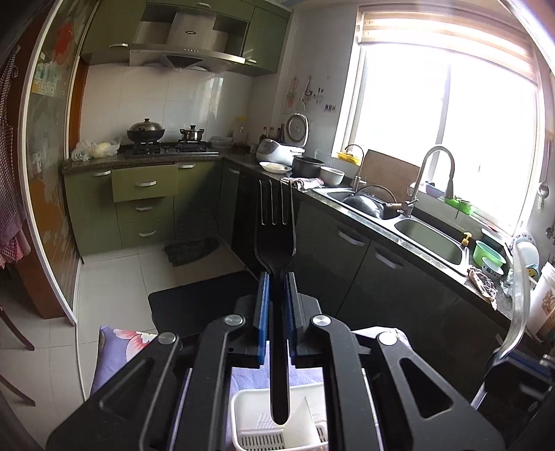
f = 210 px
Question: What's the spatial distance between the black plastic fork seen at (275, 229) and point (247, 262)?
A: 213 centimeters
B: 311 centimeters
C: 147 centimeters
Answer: C: 147 centimeters

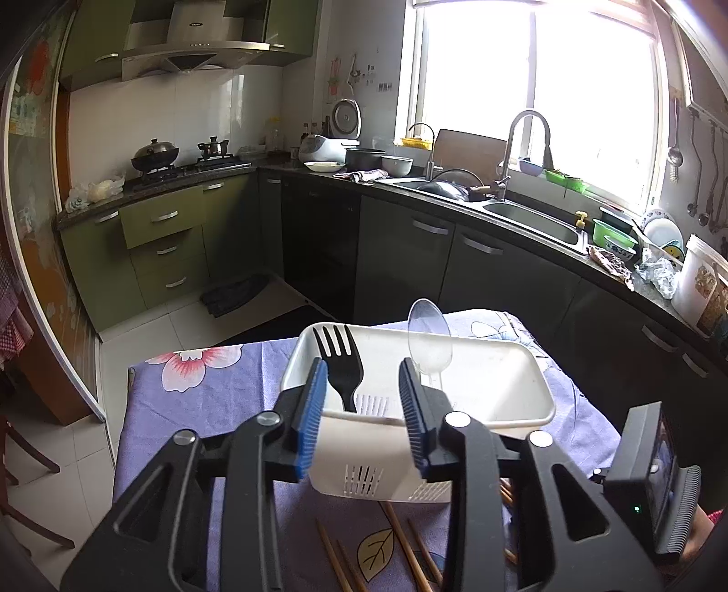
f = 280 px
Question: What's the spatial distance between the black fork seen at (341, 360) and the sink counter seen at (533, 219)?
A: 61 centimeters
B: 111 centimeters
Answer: B: 111 centimeters

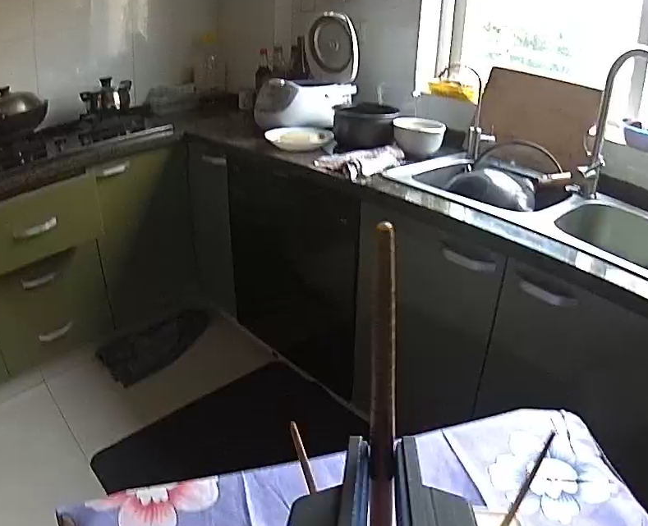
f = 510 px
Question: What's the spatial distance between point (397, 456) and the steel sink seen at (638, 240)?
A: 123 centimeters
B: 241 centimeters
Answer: A: 123 centimeters

